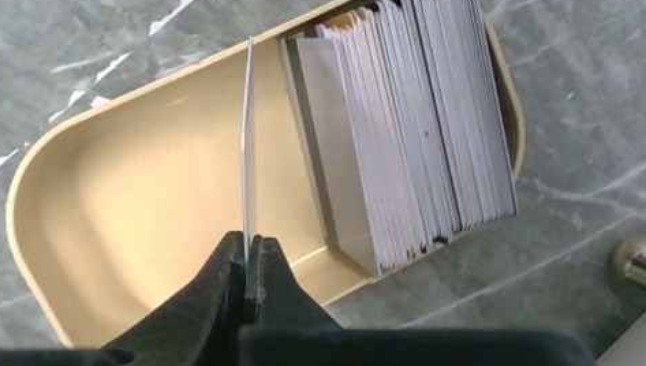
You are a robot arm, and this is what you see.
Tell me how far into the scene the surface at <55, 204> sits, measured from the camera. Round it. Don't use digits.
Twenty-three centimetres.

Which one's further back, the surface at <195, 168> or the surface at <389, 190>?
The surface at <195, 168>.

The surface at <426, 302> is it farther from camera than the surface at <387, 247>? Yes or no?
Yes.

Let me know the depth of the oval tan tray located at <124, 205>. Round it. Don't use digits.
Twenty-four centimetres.

